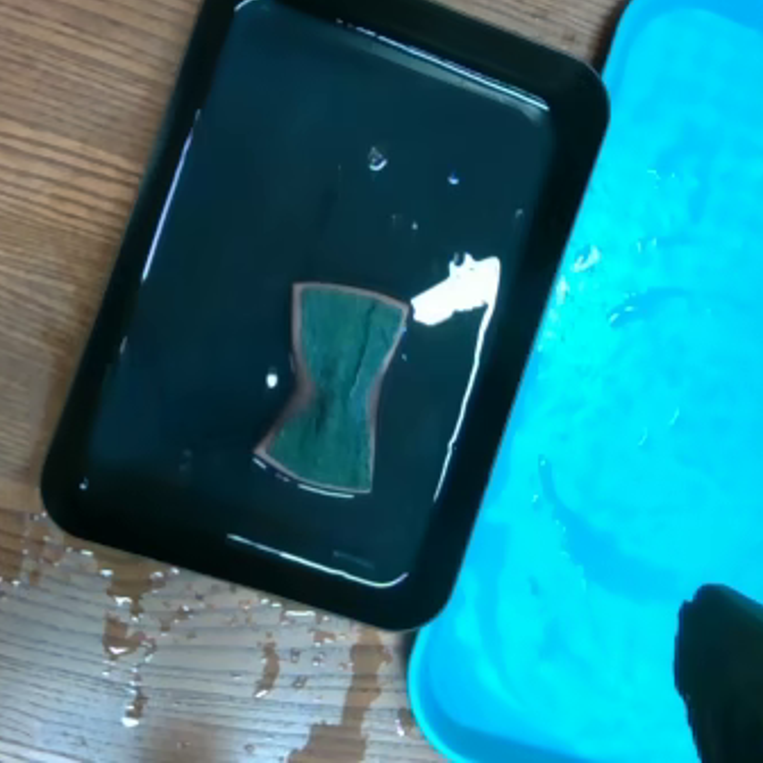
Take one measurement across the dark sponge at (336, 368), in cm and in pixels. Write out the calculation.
Real size: about 9.3 cm
Endpoints: (310, 486), (354, 288)
Apparent size = sqrt((354 - 310)^2 + (486 - 288)^2) = 203 px
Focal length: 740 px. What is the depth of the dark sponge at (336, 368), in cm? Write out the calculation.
Depth = focal length * real size / apparent size = 740 * 9.3 / 203 = 33.9 cm
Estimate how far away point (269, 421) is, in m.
0.35
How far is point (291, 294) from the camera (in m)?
0.35
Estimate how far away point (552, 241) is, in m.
0.35
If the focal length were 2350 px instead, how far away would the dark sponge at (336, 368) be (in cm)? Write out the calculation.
Depth = focal length * real size / apparent size = 2350 * 9.3 / 203 = 107.7 cm
